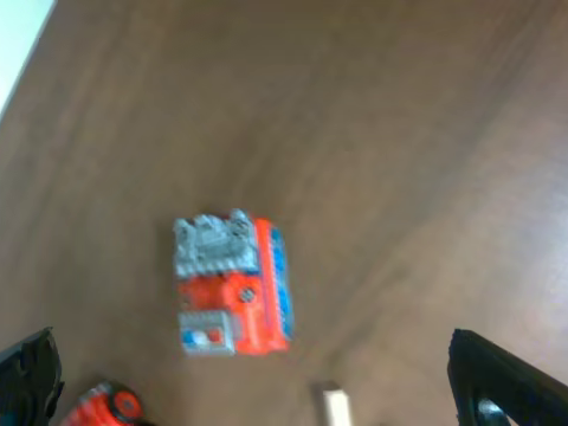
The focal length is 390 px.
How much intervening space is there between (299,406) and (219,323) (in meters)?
0.12

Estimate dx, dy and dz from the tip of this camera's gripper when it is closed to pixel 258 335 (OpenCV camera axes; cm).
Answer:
(-0.6, 4.3, 14.9)

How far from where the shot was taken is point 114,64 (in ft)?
1.15

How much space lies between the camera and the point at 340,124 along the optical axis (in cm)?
29.8

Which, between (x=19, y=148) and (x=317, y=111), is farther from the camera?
(x=19, y=148)

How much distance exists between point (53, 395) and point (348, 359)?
226 mm

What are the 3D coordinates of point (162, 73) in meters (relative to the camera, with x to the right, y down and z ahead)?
(-0.110, -0.126, 0.337)

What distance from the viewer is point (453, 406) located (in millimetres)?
264

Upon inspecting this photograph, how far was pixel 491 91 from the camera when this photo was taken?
0.911 feet

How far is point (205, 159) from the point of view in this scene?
1.051ft

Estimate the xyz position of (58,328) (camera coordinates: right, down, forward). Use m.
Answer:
(-0.210, 0.108, 0.337)

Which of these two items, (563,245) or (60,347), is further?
(60,347)

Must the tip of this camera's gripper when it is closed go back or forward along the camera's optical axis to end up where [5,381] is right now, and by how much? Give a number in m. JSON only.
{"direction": "back", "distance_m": 0.026}

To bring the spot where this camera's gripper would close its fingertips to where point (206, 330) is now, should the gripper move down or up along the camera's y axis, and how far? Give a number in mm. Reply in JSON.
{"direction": "down", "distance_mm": 33}

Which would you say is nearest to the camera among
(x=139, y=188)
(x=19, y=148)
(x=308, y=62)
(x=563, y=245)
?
(x=563, y=245)

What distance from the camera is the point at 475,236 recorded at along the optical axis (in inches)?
10.68

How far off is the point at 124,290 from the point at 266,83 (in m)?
0.21

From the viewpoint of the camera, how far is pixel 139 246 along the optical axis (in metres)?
0.33

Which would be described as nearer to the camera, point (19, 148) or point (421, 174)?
point (421, 174)

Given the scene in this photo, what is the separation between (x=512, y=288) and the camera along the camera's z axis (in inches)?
10.38

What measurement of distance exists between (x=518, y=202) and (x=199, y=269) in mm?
213

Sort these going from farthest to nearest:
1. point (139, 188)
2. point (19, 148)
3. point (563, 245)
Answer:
point (19, 148) > point (139, 188) > point (563, 245)

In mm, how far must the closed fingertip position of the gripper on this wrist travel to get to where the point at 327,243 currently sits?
202

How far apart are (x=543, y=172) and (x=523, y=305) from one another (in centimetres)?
8.8

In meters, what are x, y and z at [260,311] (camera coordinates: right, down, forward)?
(-0.015, 0.064, 0.247)

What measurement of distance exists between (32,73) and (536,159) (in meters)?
0.45

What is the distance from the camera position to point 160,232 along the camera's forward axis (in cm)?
32.3
